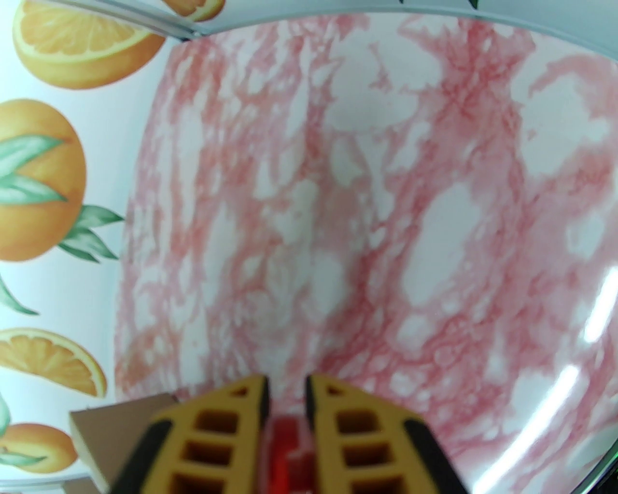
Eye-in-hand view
Seen from the camera, the spot at pixel 408,342 lies at a depth of 20.2 centimeters.
The distance of the spot at pixel 409,194 from the spot at pixel 103,98 is about 48.2 centimeters.
Between the spot at pixel 541,318 and the spot at pixel 256,111, the distance is 30.4 centimeters.
The distance from the camera to the spot at pixel 541,318 is 14.3 centimeters.
Between the spot at pixel 211,253 and the spot at pixel 103,98, the lens is nearest to the spot at pixel 211,253.
